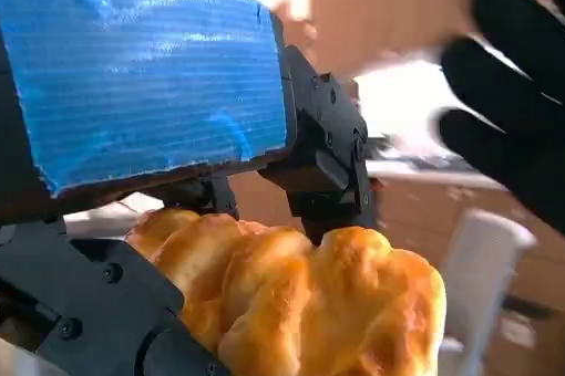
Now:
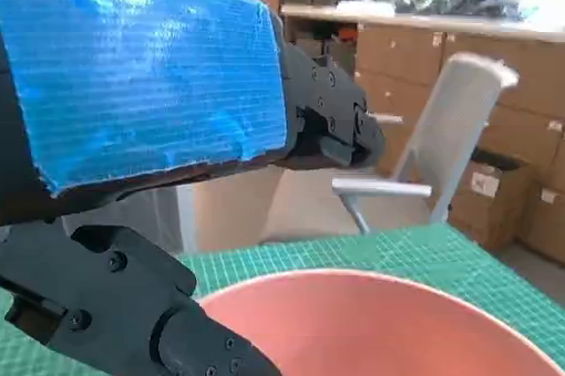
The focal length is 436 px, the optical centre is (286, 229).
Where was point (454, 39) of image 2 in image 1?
[471, 193]
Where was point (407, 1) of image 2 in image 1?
[426, 160]
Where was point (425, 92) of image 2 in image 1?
[449, 240]
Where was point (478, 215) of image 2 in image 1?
[515, 366]
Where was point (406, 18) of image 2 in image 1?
[425, 175]
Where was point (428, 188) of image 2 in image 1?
[459, 343]
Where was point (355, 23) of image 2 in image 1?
[378, 179]
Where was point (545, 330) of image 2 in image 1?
out of view
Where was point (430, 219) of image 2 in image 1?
[462, 373]
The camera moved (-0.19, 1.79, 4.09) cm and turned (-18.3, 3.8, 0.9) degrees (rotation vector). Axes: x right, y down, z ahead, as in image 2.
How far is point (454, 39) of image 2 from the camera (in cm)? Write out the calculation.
In image 1: (471, 193)
Lens distortion: small
Corrected for the turn = (471, 193) rotated by (18.3, -3.8, -0.9) degrees = (449, 44)
Disparity in x = 449 − 454 = -5 px, too small to triangulate
Estimated depth ≈ 196.6 cm
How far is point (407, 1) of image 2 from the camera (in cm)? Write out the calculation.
In image 1: (426, 160)
Lens distortion: small
Corrected for the turn = (426, 160) rotated by (18.3, -3.8, -0.9) degrees = (406, 5)
Disparity in y = 5 − 1 = 4 px, too small to triangulate
Estimated depth ≈ 256.0 cm
